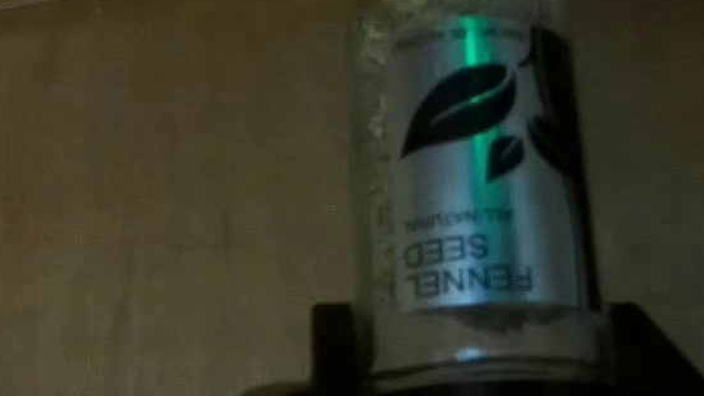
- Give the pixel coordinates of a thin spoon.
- not in this picture
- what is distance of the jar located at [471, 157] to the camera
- 15.5 centimeters
